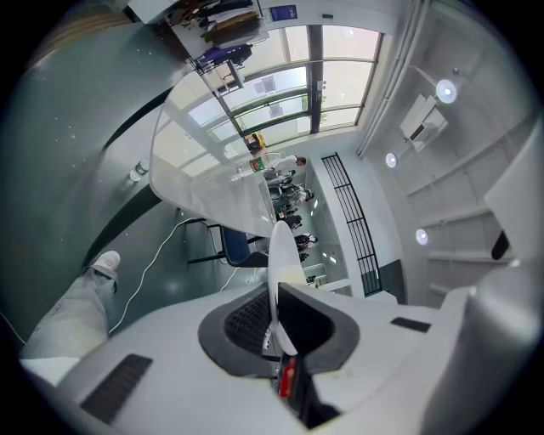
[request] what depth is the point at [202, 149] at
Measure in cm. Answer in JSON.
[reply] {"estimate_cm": 32.2}
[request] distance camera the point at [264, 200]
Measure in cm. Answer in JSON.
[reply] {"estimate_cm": 100.3}
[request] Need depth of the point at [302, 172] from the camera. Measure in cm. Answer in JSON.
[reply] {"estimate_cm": 621.6}
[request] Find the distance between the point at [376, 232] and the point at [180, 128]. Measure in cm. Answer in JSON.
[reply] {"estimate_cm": 603.0}
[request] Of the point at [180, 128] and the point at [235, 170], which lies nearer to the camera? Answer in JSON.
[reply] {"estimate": "point at [180, 128]"}
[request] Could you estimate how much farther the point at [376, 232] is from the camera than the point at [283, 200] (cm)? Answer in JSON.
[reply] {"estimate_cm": 163.9}
